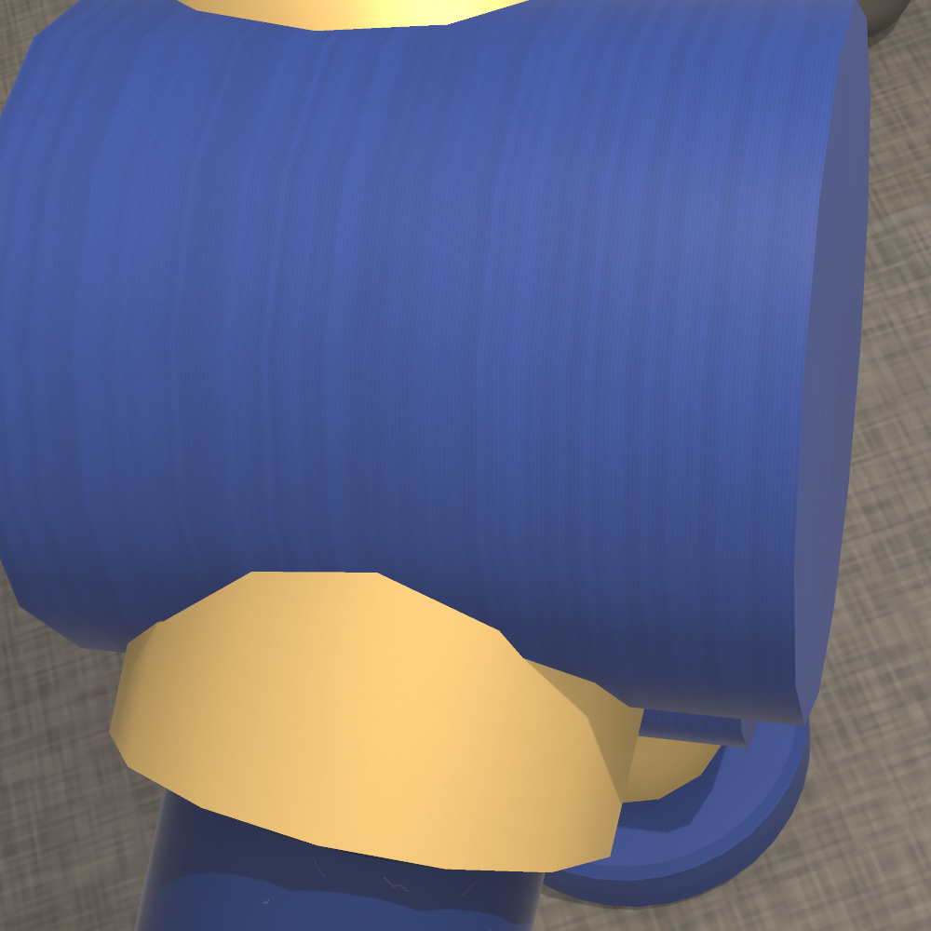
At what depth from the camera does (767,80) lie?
0.26m

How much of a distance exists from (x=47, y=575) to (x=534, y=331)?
84 mm

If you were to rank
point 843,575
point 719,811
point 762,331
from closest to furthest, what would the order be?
point 762,331
point 719,811
point 843,575

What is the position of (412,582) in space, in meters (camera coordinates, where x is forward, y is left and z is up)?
(0.271, 0.007, -0.016)

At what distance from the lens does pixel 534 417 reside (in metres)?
0.26

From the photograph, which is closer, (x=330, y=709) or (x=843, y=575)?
(x=330, y=709)

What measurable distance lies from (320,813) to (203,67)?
103 millimetres

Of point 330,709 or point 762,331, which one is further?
point 330,709

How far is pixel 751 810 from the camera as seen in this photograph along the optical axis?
74.2 cm

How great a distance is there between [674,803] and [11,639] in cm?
30.9

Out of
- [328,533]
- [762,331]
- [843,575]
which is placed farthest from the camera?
[843,575]

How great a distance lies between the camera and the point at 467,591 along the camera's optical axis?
270mm

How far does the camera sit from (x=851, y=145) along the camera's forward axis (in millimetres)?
290

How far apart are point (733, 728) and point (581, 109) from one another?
414 mm

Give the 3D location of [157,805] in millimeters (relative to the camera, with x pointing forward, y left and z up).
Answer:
(824, 126, -139)

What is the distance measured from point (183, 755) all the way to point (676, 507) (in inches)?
3.20

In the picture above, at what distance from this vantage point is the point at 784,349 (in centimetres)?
24.5

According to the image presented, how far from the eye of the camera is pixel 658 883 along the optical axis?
744 millimetres

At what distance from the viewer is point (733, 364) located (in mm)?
247

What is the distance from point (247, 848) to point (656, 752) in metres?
0.45

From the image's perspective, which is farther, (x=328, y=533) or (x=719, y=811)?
(x=719, y=811)

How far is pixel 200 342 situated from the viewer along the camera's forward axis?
264 mm

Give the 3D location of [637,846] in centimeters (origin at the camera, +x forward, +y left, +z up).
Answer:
(74.2, -6.3, -14.0)
